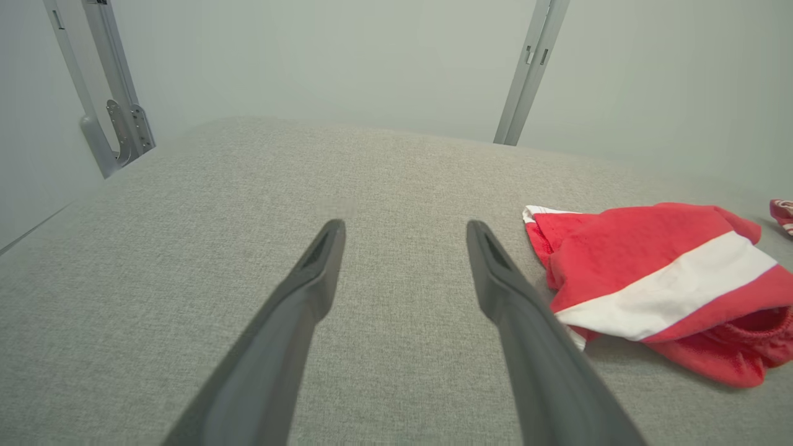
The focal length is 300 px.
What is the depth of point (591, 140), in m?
0.74
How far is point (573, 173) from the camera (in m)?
0.42
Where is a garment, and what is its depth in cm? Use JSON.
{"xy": [665, 279], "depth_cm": 20.1}
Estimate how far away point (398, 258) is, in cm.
24.7
